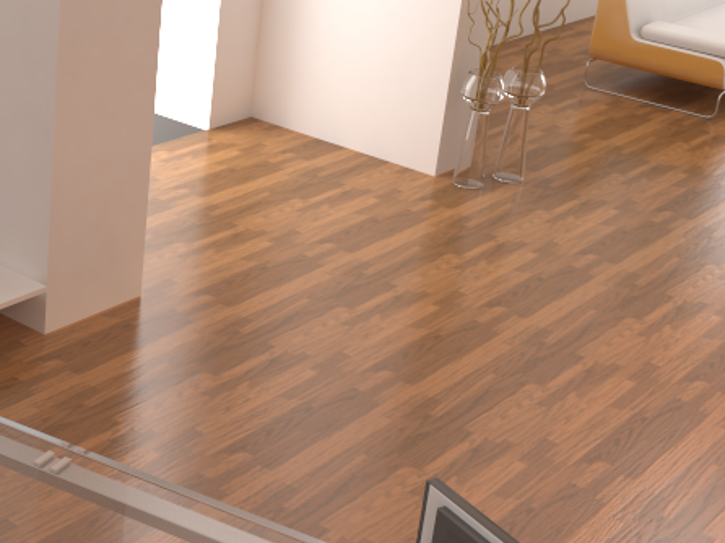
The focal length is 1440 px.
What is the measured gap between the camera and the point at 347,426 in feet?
15.2

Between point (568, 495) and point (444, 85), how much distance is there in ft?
9.35

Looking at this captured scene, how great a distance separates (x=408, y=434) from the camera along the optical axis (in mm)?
4629

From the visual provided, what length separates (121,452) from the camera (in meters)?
4.29

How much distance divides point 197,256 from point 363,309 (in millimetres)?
740

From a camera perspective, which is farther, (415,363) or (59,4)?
(415,363)

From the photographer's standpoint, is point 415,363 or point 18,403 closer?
point 18,403

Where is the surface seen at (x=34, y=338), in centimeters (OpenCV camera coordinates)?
(-113, 23, 489)

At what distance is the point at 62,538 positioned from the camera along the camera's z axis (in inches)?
101

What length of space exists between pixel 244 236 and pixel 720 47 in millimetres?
3619

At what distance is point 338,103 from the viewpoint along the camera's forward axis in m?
7.18

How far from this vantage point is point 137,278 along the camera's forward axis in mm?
5271

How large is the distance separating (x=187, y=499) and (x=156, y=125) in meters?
5.50

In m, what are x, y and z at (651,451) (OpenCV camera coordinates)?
(0.91, 0.57, 4.75)

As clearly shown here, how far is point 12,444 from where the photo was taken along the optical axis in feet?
9.29

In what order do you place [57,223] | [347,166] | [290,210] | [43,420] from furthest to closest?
[347,166] → [290,210] → [57,223] → [43,420]

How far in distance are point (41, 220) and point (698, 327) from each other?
2561 millimetres

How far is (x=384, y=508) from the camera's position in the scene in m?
4.21

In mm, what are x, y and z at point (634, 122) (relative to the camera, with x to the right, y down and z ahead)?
(1503, -831, 8237)

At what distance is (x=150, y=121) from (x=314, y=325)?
0.96m

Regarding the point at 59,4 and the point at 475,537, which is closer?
the point at 475,537

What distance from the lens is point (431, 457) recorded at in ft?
14.8

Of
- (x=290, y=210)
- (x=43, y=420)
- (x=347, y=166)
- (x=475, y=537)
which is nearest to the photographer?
(x=475, y=537)
